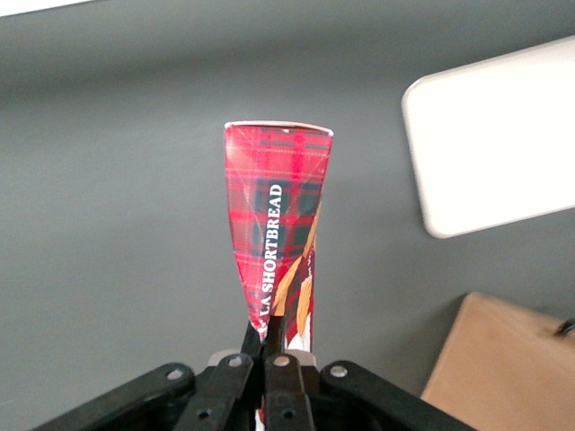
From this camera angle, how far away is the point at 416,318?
63.3cm

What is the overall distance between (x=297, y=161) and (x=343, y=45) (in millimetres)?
504

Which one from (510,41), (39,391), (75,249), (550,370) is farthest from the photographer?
(39,391)

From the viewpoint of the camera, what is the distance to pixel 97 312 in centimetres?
64.6

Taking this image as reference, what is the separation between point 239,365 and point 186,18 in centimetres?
58.5

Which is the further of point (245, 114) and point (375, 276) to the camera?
point (375, 276)

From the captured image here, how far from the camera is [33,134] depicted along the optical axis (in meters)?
0.585

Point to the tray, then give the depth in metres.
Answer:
(495, 147), 0.571 metres

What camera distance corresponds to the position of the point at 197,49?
0.554 meters

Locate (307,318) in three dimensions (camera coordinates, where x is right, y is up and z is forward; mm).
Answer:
(9, -48, 170)

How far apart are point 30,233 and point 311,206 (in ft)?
2.238

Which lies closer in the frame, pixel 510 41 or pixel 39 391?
pixel 510 41

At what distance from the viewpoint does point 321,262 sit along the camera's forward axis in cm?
61.7

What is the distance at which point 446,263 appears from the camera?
0.612 m

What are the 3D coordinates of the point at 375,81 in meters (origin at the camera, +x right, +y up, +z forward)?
(0.136, 0.223, 0.557)

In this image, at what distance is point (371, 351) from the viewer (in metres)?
0.648

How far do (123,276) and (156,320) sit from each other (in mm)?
102

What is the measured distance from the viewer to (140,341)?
656 mm
